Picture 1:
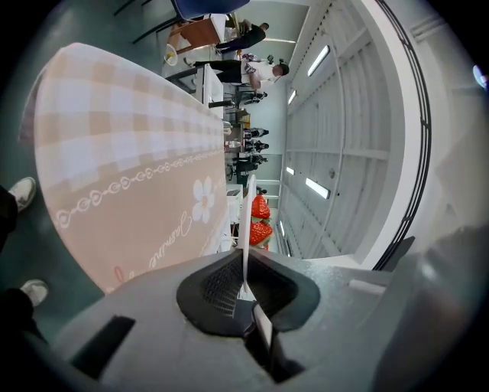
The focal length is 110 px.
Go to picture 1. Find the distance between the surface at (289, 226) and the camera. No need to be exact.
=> 5.0 m
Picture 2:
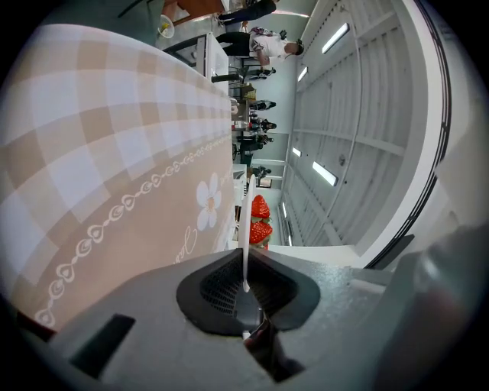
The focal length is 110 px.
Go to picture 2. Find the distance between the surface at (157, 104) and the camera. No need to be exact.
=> 0.1 m
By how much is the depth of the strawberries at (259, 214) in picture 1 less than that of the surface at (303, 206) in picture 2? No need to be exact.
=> 4.0 m
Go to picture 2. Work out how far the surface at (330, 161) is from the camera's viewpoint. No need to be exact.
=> 2.5 m
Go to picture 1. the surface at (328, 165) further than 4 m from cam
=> No
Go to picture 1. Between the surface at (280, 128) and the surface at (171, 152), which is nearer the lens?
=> The surface at (171, 152)
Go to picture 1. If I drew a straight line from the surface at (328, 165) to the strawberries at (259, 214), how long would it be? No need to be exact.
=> 3.2 m
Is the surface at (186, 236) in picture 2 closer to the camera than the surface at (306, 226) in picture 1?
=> Yes
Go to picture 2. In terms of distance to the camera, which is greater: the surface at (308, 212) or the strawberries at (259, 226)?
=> The surface at (308, 212)
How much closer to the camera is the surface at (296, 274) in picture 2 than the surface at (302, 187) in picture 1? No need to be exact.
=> 4.0 m
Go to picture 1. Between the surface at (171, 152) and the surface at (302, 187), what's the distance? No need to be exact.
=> 4.5 m
